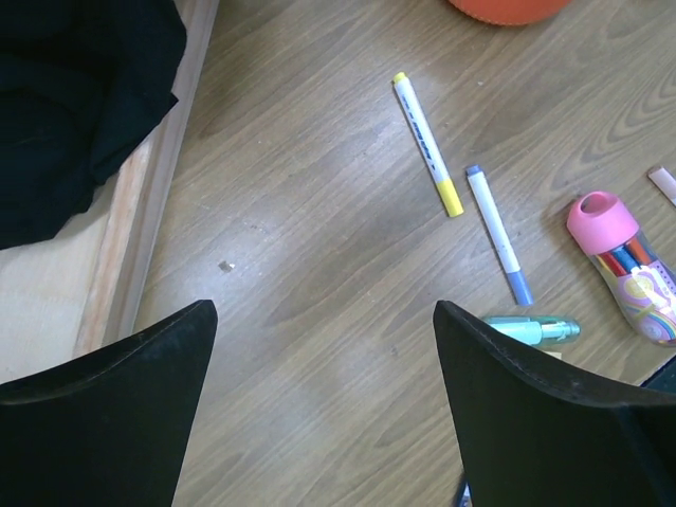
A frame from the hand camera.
What's the camera's distance to the spot at pixel (223, 145)?
A: 542 millimeters B: 198 millimeters C: 328 millimeters D: 120 millimeters
Answer:
C: 328 millimeters
For the spot at pixel (348, 412) and the spot at pixel (131, 340), which is farther from the camera?
A: the spot at pixel (131, 340) B: the spot at pixel (348, 412)
Answer:
B: the spot at pixel (348, 412)
Based on this photo, what's the distance between the spot at pixel (223, 145) and the spot at pixel (348, 412)?
A: 150 millimeters B: 237 millimeters
Answer:
B: 237 millimeters
how far away is the spot at pixel (370, 467) from the camera in this shot
A: 506 millimeters B: 339 millimeters C: 152 millimeters D: 227 millimeters
Answer:
B: 339 millimeters
